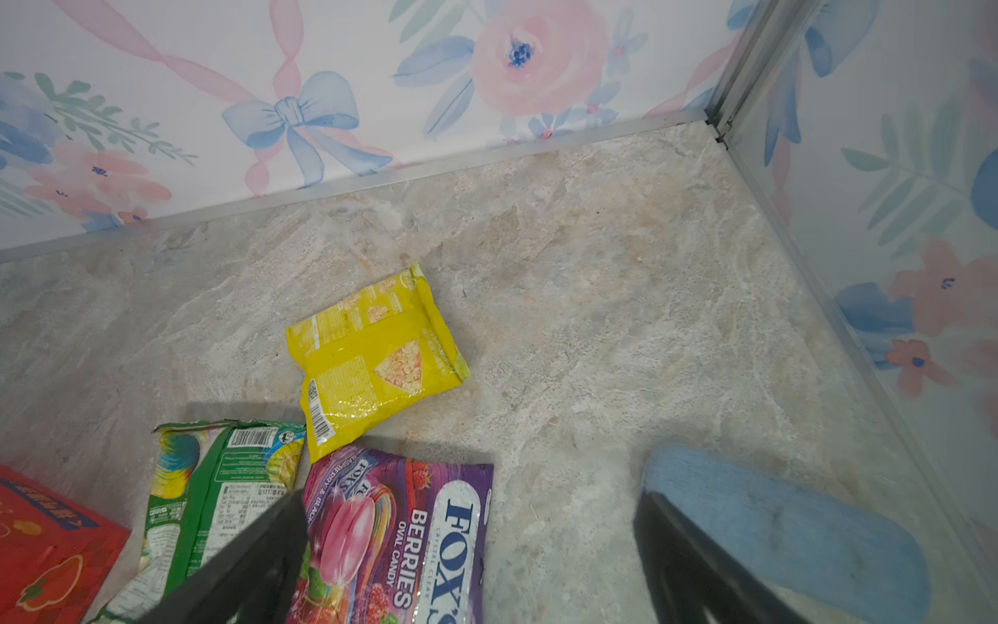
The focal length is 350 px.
Prompt: Is the yellow packet at column 376, row 354 positioned less than 4.3 in from the arm's fingertips? Answer yes or no.
Response: No.

Prompt: find the forward offset of the green packet at column 226, row 464 from the fingertips along the tool axis
Response: 5.5 in.

Prompt: You're trying to reach the green packet at column 226, row 464. Move left or right?
Response: Left.

